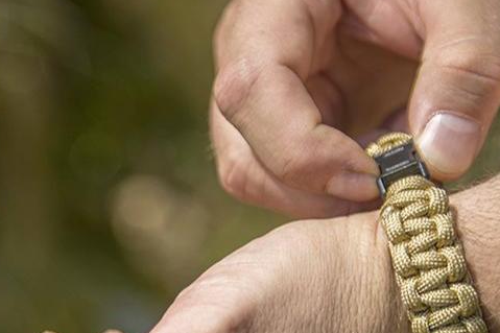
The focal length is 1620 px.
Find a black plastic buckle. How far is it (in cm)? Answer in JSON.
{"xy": [399, 166], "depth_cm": 47.9}
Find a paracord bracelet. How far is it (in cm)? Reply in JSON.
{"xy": [435, 277], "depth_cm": 44.6}
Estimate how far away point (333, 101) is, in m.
0.55
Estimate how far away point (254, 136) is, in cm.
49.8
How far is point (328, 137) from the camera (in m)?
0.48
